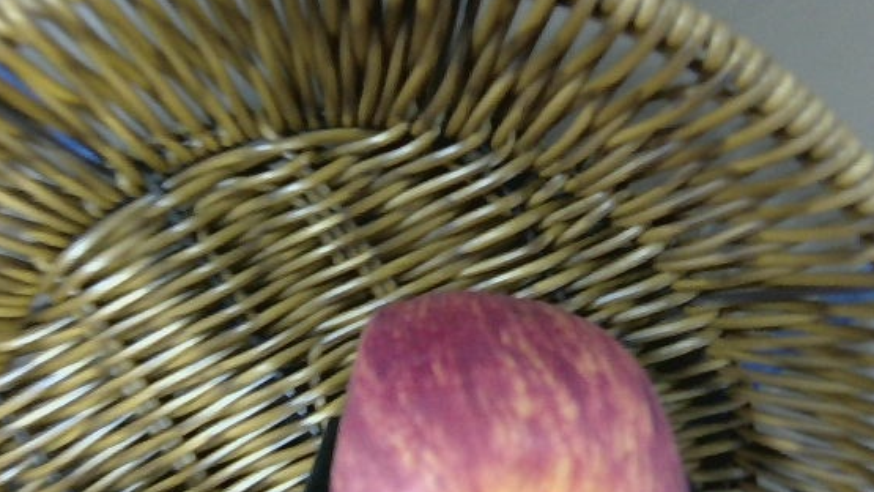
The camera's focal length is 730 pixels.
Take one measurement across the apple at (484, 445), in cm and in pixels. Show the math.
Real size ≈ 5.8 cm
Edge pixels: (337, 445), (674, 445)
Apparent size = 674 - 337 = 337 px
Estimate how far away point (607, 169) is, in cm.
17.5
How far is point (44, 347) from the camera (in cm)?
18.3
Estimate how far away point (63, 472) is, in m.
0.185
